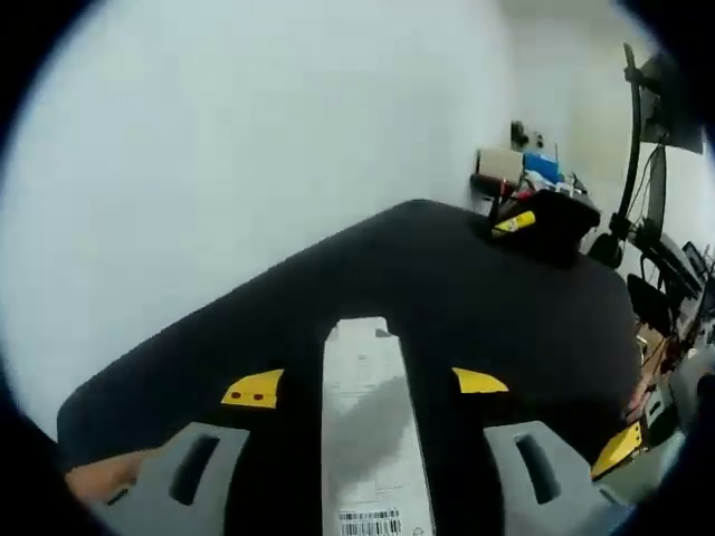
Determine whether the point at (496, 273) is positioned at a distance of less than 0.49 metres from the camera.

yes

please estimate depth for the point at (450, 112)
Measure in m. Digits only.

0.68

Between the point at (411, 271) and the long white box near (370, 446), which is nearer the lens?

long white box near (370, 446)

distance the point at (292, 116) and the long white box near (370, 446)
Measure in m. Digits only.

0.46

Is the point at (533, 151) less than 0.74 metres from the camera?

no

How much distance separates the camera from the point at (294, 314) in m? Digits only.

0.33

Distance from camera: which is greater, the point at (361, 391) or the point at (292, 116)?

point at (292, 116)

